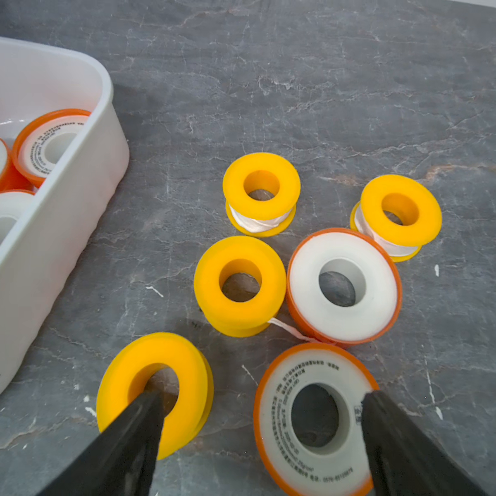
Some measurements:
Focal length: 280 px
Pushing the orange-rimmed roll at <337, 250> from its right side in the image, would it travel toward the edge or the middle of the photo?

the middle

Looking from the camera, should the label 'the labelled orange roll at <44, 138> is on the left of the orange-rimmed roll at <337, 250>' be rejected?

no

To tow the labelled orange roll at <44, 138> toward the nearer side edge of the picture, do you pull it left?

yes

